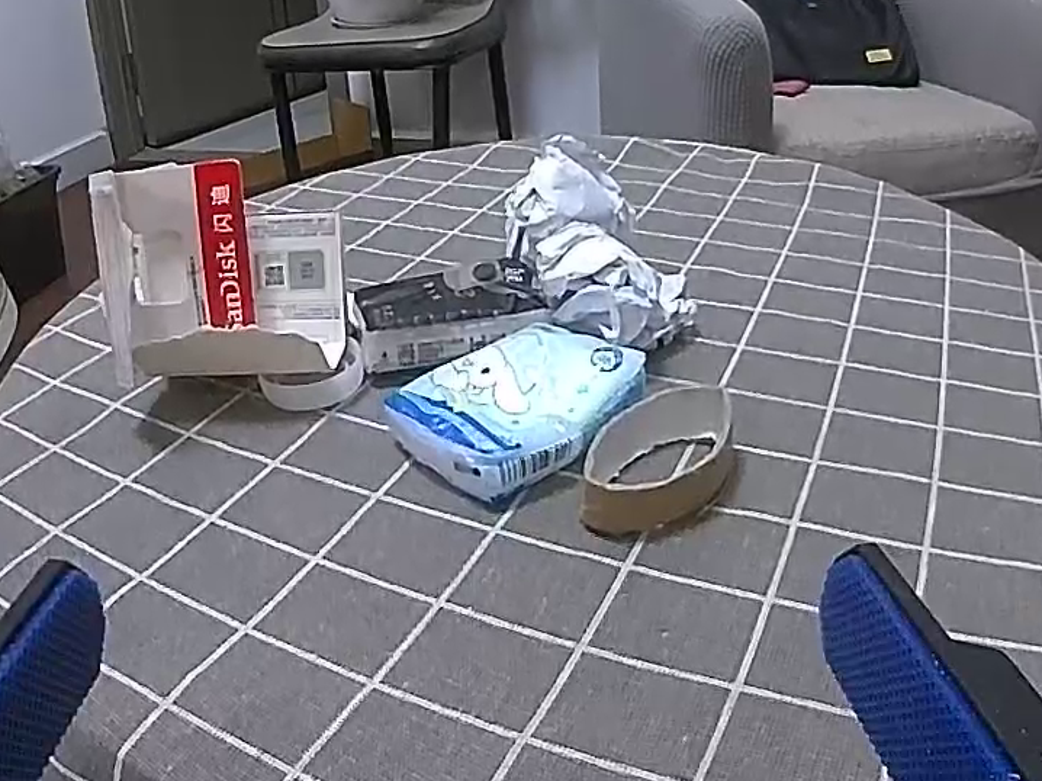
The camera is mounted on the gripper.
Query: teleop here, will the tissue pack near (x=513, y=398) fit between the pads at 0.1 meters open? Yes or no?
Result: Yes.
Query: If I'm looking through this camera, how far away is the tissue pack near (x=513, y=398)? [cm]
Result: That's 29 centimeters.
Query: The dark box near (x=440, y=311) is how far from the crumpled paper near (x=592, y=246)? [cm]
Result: Straight line: 6 centimeters.
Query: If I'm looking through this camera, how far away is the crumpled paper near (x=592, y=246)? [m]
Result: Its depth is about 0.32 meters.
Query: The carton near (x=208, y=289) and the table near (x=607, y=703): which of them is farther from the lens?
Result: The carton.
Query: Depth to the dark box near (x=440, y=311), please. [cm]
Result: Around 33 centimeters.
